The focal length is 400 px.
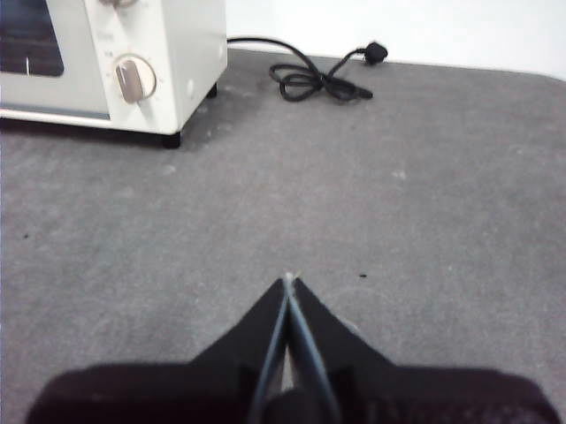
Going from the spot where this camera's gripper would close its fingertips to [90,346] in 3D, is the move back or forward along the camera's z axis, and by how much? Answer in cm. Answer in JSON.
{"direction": "forward", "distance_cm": 9.2}

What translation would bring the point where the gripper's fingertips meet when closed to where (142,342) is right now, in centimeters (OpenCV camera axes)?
(-8.4, 5.0, 9.6)

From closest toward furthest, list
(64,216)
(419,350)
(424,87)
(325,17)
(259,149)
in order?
(419,350) < (64,216) < (259,149) < (424,87) < (325,17)

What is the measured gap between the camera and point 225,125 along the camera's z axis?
0.459 m

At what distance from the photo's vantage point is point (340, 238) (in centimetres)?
31.3

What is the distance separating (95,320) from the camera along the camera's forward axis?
24.0 cm

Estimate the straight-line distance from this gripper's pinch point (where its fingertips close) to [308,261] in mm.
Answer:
158

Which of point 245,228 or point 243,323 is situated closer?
point 243,323

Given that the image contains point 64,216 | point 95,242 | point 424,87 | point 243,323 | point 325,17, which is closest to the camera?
point 243,323

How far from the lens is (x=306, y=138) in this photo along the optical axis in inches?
17.62

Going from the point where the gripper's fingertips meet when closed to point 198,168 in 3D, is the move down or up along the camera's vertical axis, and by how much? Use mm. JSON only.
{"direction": "up", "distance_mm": 67}

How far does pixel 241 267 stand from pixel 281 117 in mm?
258

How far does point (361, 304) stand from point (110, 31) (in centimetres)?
28.5

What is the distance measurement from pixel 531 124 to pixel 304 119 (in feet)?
0.953

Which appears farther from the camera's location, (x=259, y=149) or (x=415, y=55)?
(x=415, y=55)

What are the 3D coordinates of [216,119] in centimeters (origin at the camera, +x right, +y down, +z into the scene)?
(-8.7, -10.8, 47.1)

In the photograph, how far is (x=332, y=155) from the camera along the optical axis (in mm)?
419

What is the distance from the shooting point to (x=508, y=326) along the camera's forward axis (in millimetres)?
256

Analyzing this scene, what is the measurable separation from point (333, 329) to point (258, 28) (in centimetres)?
68.6

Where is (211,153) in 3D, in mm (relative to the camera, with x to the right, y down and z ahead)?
(-80, -59, 406)

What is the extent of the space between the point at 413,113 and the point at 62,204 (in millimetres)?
416

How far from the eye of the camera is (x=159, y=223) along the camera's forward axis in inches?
12.35

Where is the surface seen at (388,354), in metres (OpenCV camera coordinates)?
(0.058, 0.084, 0.234)

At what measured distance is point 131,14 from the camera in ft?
1.017

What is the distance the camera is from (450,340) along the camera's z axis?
0.801 ft

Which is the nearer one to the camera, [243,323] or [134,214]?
[243,323]

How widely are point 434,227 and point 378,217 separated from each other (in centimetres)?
4.6
